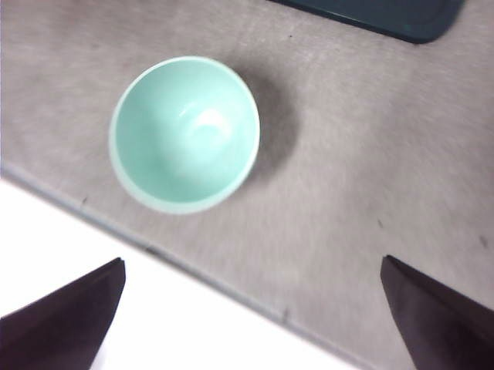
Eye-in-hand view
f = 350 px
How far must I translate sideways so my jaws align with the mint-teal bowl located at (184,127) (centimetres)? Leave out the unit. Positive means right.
-6.5
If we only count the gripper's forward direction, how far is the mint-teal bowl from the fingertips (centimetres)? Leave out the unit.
21.9
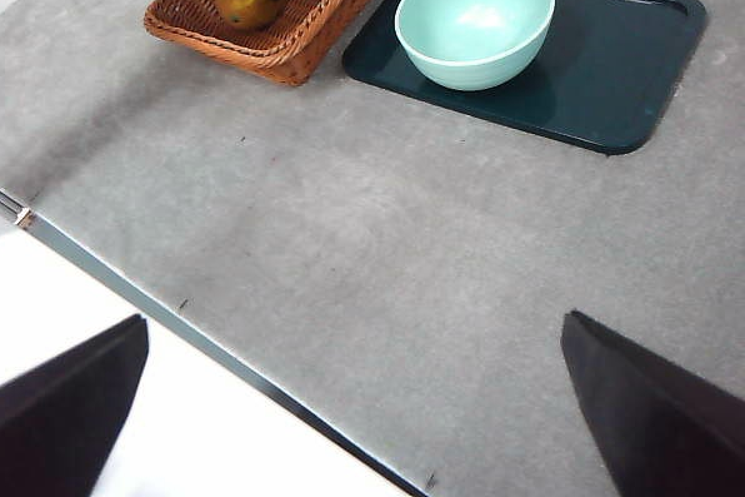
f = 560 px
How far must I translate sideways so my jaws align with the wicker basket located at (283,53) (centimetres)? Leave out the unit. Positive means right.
-5.9
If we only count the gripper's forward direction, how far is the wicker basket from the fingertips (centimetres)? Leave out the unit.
37.2
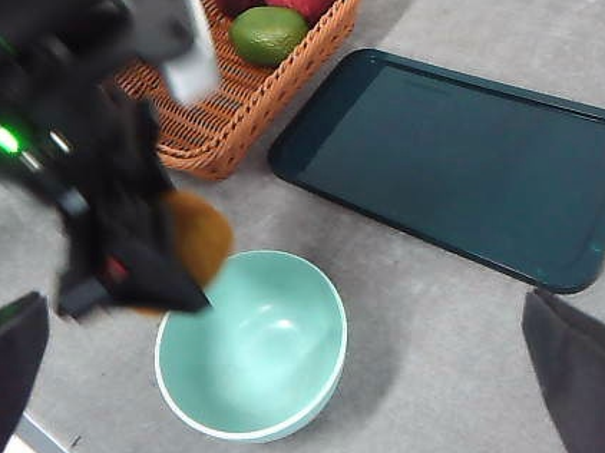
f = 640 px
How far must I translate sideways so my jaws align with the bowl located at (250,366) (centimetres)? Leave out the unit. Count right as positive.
-2.4
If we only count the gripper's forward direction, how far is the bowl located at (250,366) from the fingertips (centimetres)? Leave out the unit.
25.4
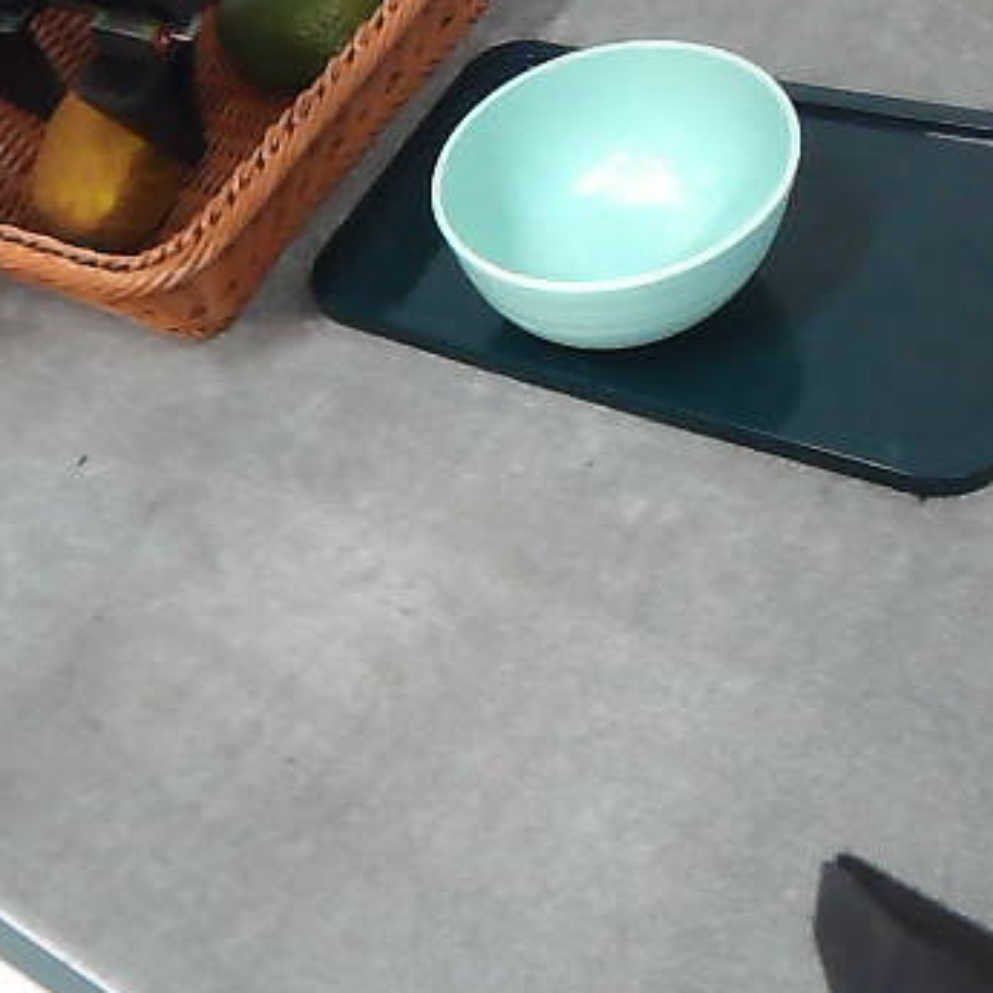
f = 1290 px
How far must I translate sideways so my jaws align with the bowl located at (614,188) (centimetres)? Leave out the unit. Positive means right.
10.2
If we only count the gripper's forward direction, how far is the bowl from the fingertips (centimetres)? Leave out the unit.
39.9
